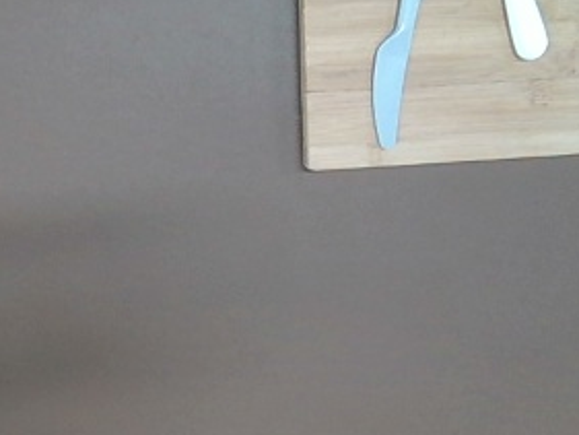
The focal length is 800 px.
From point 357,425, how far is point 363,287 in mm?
113

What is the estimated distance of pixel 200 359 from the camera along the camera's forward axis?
60.9 centimetres

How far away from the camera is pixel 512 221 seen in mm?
635

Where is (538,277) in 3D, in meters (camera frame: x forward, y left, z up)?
(0.646, -0.189, -0.047)

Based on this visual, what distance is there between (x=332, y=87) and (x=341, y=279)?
14.3cm

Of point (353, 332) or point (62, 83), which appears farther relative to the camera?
point (353, 332)

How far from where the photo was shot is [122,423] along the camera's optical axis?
1.987 feet

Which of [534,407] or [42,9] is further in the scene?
[534,407]

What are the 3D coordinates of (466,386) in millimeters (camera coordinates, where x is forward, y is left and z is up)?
(650, -138, -135)

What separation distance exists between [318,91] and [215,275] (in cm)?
15.3

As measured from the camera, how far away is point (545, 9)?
0.607 meters

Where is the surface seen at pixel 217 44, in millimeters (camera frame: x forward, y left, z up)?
(576, 53, 122)

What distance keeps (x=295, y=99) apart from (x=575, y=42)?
0.203 metres

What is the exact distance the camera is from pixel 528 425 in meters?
0.665

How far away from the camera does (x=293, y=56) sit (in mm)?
587

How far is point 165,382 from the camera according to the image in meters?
0.607

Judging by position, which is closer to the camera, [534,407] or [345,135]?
[345,135]

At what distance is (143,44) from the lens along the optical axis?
22.30 inches

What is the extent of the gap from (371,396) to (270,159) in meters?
0.205

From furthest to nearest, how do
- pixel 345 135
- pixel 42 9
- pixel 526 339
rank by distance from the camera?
pixel 526 339, pixel 345 135, pixel 42 9

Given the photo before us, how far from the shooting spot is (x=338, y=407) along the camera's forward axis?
0.634 metres

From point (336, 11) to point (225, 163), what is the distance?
13.1cm

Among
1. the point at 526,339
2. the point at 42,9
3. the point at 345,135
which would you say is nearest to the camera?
the point at 42,9
